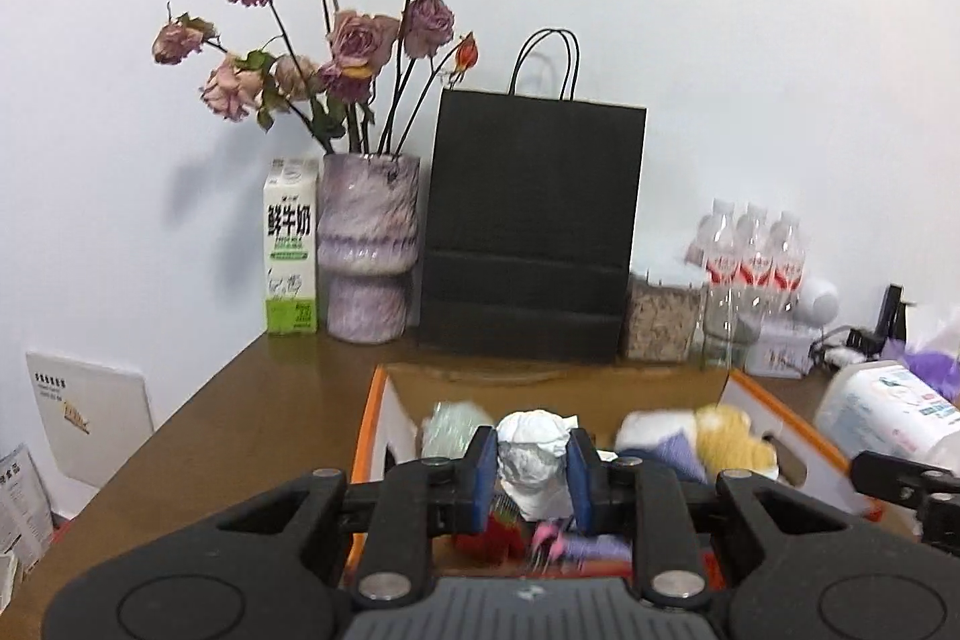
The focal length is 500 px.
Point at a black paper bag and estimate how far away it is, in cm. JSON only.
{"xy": [531, 230], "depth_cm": 61.0}
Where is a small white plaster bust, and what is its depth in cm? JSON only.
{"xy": [536, 461], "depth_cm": 13.7}
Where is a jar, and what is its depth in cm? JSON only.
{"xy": [662, 317], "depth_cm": 65.2}
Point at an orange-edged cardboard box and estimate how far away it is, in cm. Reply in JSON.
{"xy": [376, 411], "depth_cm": 33.3}
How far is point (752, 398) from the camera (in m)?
0.43
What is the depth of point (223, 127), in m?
0.64
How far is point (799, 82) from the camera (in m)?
0.67
